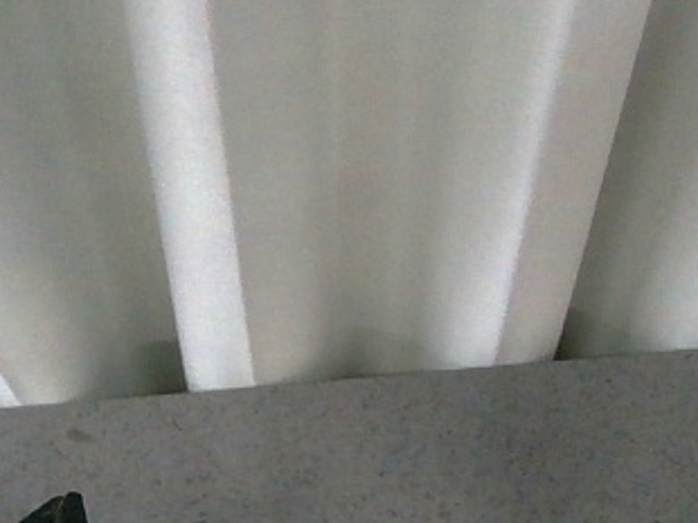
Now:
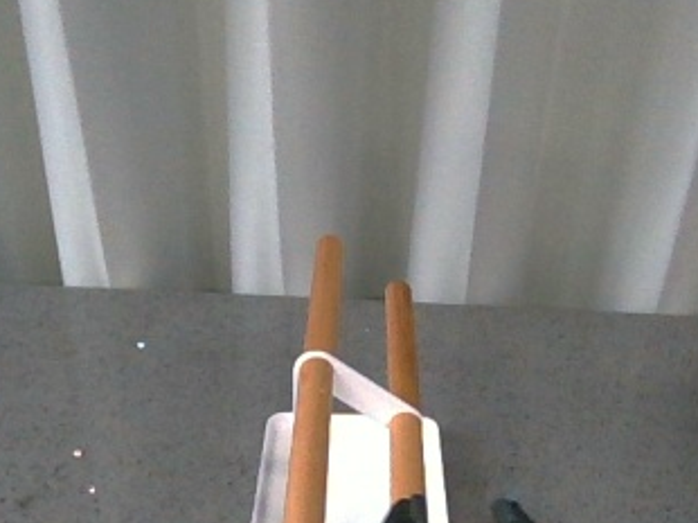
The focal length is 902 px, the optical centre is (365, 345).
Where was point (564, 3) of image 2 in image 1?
[314, 36]
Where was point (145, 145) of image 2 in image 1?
out of view
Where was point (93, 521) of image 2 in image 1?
out of view
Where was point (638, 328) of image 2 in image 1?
[472, 396]
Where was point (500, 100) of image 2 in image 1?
[246, 175]
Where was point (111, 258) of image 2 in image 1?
out of view
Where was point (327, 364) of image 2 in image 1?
out of view
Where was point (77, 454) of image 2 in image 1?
out of view
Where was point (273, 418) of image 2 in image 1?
out of view
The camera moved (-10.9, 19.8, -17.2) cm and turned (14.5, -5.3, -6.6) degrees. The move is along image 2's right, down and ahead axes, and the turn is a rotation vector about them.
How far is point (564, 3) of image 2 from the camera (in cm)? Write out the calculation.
In image 1: (314, 36)
Lens distortion: small
Without the rotation = (314, 36) rotated by (-14.5, 5.3, 6.6) degrees = (420, 276)
Shift in y = 276 - 3 = 273 px
Pixels from centre = 276 - 345 = -69 px
Depth = (focal length · move down - pixels from centre · move ahead) / shift = (902 · 19.8 - (-69) · (-17.2)) / 273 = (17859.6 - 1186.8) / 273 = 16672.8 / 273 = 61.1 cm
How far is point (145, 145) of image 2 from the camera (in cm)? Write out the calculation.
In image 1: out of view, so can't triangulate
Depth ≈ 67.5 cm
